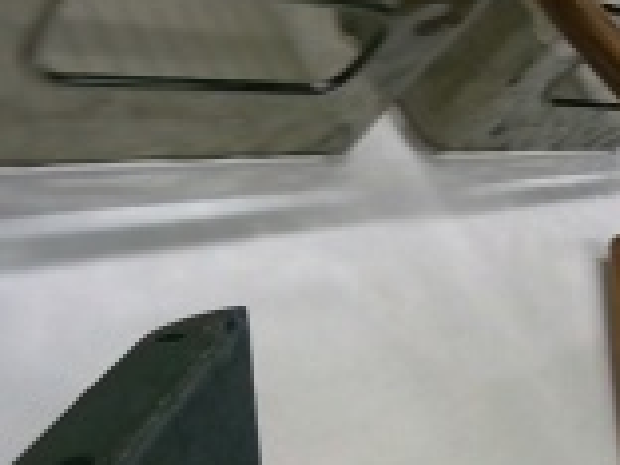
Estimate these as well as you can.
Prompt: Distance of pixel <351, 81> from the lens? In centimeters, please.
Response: 23.4

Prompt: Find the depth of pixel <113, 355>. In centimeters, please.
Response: 19.3

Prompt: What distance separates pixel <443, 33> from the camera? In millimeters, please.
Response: 232

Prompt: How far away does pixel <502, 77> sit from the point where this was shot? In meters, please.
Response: 0.274

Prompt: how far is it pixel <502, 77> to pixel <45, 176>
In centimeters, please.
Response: 14.0

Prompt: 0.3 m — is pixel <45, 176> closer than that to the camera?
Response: Yes

